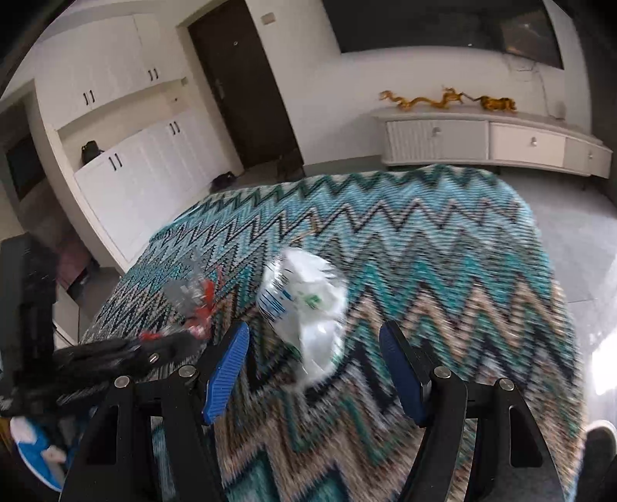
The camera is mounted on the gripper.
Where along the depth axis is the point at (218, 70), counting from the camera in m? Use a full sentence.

By my estimate, the point at (218, 70) is 1.68 meters from the camera.

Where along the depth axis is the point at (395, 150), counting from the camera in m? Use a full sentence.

By my estimate, the point at (395, 150) is 1.12 meters from the camera.

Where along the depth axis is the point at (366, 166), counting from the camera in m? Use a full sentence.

By my estimate, the point at (366, 166) is 1.41 meters from the camera.

